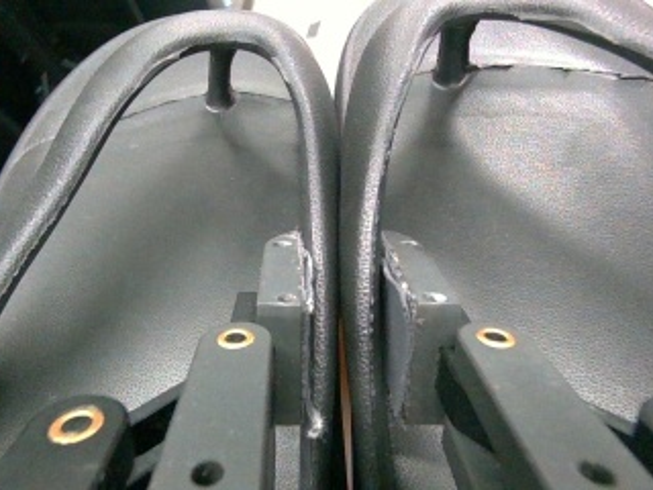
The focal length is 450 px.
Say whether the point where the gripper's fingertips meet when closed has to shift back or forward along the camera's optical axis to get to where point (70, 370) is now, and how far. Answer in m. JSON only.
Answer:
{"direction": "forward", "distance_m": 0.024}

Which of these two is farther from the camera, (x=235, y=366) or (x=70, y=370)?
(x=70, y=370)

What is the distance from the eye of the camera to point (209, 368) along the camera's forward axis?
6.2 centimetres

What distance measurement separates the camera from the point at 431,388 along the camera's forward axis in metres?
0.080

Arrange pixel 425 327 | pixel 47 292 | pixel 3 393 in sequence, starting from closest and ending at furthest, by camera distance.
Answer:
pixel 425 327 → pixel 3 393 → pixel 47 292

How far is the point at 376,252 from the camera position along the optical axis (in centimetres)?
9.2

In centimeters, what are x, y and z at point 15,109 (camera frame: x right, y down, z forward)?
(-82.0, -35.8, 111.8)

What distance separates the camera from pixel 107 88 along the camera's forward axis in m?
0.114

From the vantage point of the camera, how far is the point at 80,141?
0.357ft

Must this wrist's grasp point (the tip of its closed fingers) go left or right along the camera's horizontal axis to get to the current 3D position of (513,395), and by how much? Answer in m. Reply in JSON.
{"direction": "right", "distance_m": 0.022}

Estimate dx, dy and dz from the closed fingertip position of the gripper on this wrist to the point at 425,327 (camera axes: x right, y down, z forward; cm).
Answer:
(1.4, 0.7, -3.8)

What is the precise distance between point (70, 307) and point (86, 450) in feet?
0.389

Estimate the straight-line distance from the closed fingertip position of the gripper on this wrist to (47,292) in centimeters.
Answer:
11.4

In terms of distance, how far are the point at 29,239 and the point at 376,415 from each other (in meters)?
0.091

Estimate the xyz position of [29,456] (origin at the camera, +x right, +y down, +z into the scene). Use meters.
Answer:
(-0.035, 0.025, 0.050)

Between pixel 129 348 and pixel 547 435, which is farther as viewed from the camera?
pixel 129 348

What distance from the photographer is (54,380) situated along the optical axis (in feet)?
0.442

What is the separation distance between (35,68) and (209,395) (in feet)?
4.601

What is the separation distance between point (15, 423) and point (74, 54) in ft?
4.238

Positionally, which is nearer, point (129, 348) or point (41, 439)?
point (41, 439)

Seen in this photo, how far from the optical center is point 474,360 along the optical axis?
0.066 metres

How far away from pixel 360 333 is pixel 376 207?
0.026 m

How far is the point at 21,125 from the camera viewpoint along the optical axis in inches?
44.69

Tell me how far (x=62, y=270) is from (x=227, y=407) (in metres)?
0.136

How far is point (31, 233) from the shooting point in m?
0.104

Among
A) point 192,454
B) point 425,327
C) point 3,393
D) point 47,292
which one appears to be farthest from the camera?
point 47,292

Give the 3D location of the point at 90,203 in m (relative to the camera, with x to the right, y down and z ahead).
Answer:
(-0.096, -0.017, 0.174)
